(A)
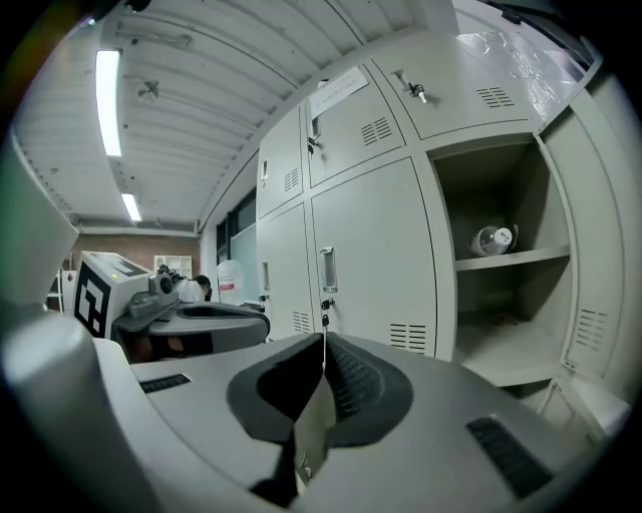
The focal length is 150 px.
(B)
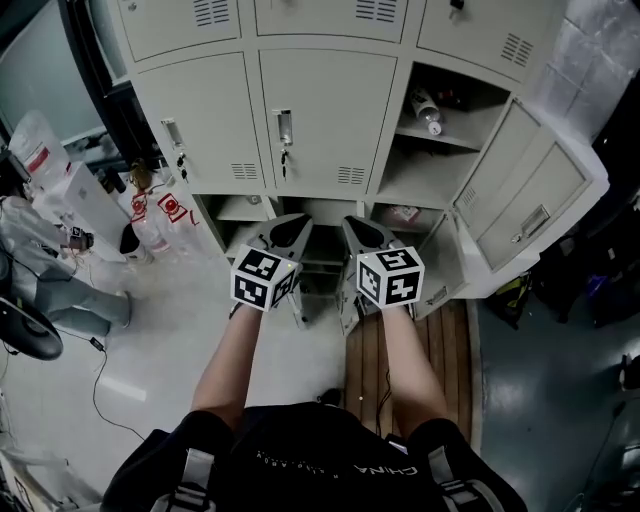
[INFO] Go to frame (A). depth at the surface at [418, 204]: 241mm
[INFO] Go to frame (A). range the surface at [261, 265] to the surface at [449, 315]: 586mm
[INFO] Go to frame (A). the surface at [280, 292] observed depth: 488mm
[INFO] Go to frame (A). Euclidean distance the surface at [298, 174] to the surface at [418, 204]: 364mm
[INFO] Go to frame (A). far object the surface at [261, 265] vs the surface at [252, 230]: the surface at [252, 230]
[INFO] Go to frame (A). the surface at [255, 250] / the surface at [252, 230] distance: 362mm
